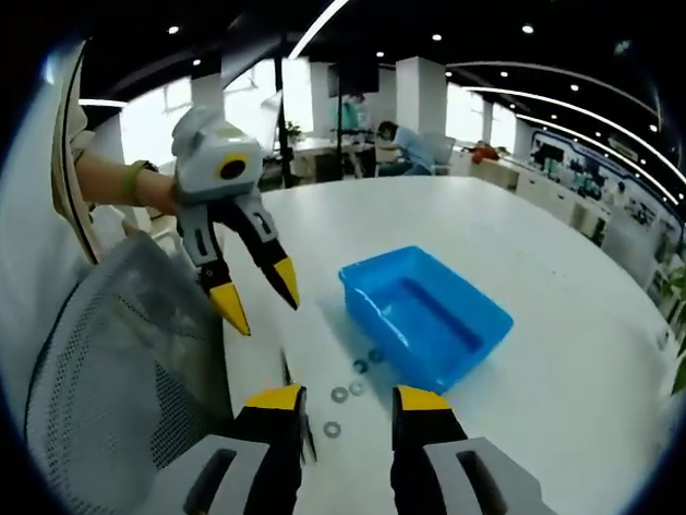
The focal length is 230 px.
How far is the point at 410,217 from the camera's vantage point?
1.707ft

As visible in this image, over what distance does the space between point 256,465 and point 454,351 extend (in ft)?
0.76

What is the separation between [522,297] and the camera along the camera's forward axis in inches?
11.20

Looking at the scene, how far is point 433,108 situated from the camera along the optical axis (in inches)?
122.00

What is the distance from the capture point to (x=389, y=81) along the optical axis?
3522 mm

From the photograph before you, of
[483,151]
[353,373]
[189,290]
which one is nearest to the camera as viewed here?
[353,373]

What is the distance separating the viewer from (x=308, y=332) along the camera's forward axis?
9.80 inches

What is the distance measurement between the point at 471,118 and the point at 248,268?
5.90 m

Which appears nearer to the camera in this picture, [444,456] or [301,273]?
[444,456]

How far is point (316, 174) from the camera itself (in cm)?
276.4

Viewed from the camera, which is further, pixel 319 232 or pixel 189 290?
pixel 319 232

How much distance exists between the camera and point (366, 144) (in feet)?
7.01

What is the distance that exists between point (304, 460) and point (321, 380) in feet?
0.27

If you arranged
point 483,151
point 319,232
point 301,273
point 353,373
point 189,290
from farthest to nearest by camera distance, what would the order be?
1. point 483,151
2. point 319,232
3. point 301,273
4. point 189,290
5. point 353,373

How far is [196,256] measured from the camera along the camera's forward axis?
0.17 m

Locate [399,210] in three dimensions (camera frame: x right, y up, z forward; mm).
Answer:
(141, 121, 560)

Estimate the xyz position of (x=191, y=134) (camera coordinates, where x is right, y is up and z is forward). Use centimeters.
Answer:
(-12.8, 10.8, 14.5)

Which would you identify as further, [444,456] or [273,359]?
[273,359]

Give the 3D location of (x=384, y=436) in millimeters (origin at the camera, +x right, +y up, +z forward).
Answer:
(35, -150, 148)

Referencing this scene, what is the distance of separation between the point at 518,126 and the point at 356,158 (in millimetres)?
5748

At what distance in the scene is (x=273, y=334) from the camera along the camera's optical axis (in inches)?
9.64

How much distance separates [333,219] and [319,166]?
95.49 inches

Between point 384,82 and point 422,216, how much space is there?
14.906ft
